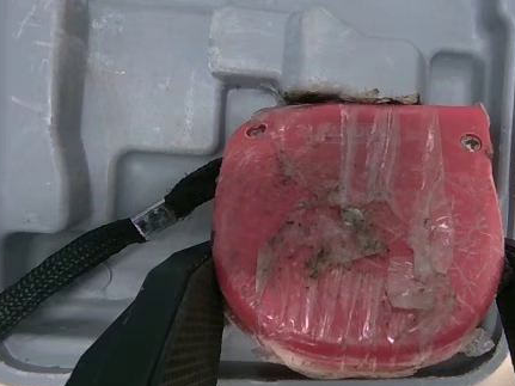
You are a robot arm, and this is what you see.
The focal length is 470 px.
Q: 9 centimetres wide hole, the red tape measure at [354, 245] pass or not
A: yep
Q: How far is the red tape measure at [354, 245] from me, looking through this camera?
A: Roughly 0.08 metres.
